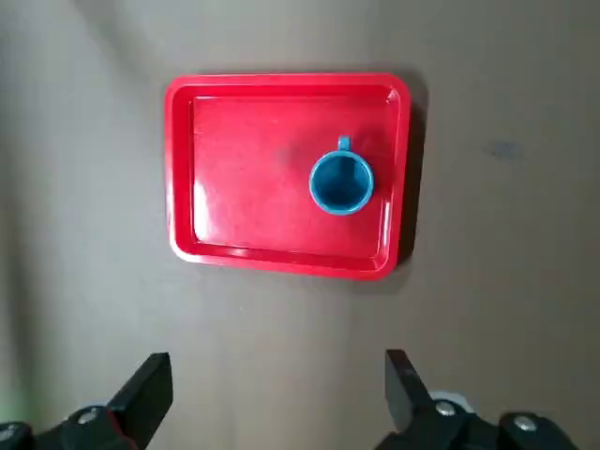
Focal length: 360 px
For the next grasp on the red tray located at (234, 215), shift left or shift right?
Left.
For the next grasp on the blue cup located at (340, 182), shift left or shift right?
Right.
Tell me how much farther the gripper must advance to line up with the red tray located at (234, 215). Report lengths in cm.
About 39.3 cm.
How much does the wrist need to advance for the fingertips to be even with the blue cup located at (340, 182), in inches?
About 13.8 in.
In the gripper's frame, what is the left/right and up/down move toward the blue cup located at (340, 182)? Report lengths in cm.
Right 6.1 cm, up 7.5 cm.
